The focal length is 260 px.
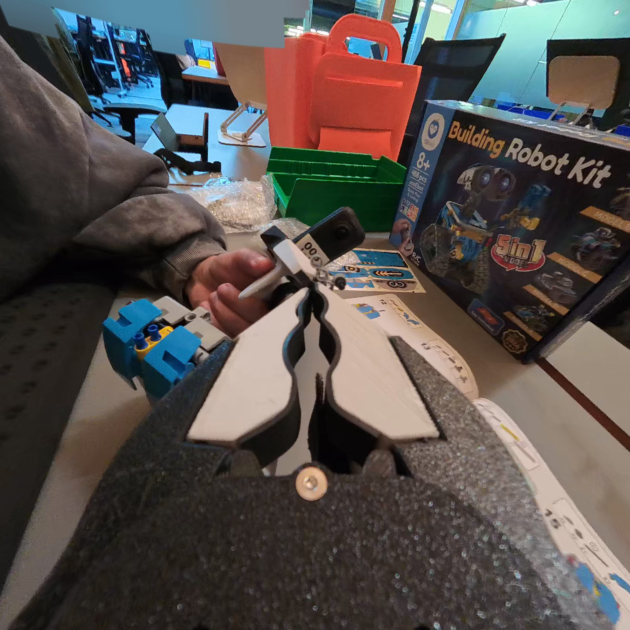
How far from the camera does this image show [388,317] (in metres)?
0.357

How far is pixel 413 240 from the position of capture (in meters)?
0.470

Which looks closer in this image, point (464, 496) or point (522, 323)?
point (464, 496)

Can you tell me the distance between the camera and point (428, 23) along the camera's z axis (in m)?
4.694

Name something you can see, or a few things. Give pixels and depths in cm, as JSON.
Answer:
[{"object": "half-built blue model", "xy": [149, 341], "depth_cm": 14.9}]

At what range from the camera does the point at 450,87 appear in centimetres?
103.5

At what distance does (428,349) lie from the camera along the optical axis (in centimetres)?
30.6

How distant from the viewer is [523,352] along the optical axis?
0.326 meters

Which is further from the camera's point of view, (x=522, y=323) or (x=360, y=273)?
(x=360, y=273)

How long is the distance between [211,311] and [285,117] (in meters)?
0.643

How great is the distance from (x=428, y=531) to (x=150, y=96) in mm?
6088

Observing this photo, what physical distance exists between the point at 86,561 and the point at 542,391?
0.400 meters

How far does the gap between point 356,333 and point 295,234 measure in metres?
0.349

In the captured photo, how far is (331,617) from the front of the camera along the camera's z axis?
0.122 feet

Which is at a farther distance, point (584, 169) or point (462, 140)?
point (462, 140)

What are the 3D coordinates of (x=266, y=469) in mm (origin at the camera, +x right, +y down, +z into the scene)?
(-38, 122, 209)

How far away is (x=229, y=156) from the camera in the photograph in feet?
2.721

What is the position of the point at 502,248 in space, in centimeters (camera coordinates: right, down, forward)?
(23.0, -8.1, 32.3)
